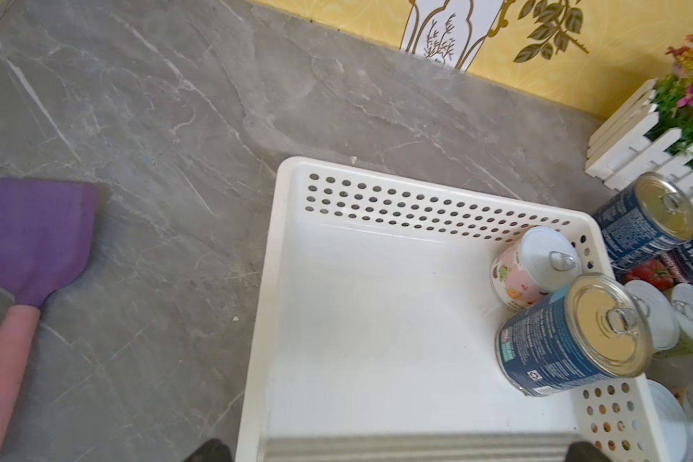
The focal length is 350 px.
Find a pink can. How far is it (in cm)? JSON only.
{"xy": [537, 266], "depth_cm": 36.6}
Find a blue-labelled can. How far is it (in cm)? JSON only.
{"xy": [575, 340], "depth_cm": 28.2}
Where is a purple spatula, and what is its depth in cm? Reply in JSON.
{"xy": [36, 223], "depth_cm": 28.5}
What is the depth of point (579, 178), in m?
0.556
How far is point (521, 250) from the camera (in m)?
0.368
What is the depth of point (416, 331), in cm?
36.1
